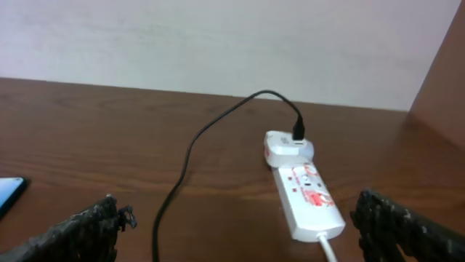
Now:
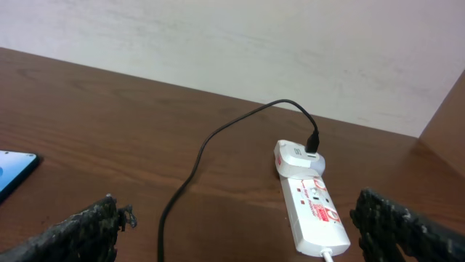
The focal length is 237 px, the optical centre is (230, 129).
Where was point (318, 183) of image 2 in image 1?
[309, 169]
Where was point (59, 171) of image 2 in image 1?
[48, 191]
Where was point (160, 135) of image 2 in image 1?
[149, 142]
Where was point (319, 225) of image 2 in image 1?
[312, 211]
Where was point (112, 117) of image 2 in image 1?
[99, 130]
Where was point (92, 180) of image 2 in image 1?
[83, 196]
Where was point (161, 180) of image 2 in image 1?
[152, 186]
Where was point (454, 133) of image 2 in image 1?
[442, 102]
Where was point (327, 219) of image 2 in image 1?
[320, 203]
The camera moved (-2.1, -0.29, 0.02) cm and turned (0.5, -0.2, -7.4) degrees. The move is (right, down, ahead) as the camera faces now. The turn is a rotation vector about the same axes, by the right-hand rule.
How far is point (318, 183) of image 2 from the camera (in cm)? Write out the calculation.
Same point in image 1: (309, 169)
Lens distortion: small
Without the rotation = (309, 169) rotated by (-0.5, 0.2, 7.4) degrees = (304, 181)
Parallax in x = 304 − 318 = -14 px
Pixels from centre = 304 − 230 = 74 px
Depth = (focal length × move right − pixels from centre × move ahead) / parallax = (237 × (-2.1) − 74 × 0.02) / (-14) = (-497.7 − 1.48) / (-14) = -499.18 / (-14) = 35.7 cm
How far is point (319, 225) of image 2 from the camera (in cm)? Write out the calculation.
Same point in image 1: (312, 211)
Lens distortion: small
Without the rotation = (312, 211) rotated by (-0.5, 0.2, 7.4) degrees = (302, 223)
Parallax in x = 302 − 319 = -17 px
Pixels from centre = 302 − 230 = 72 px
Depth = (focal length × move right − pixels from centre × move ahead) / parallax = (237 × (-2.1) − 72 × 0.02) / (-17) = (-497.7 − 1.44) / (-17) = -499.14 / (-17) = 29.4 cm
